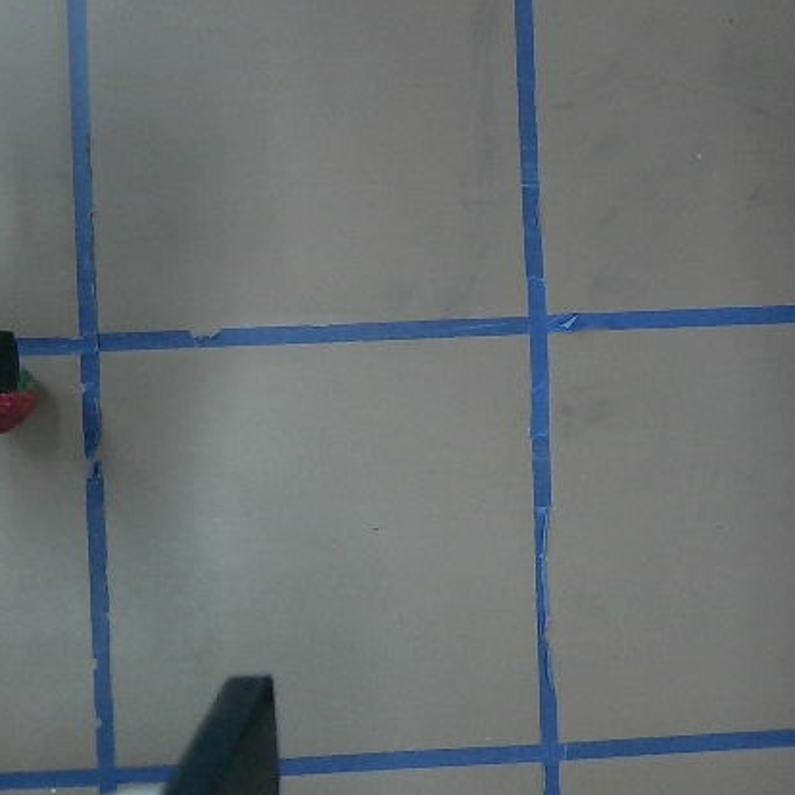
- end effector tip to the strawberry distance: 394 mm
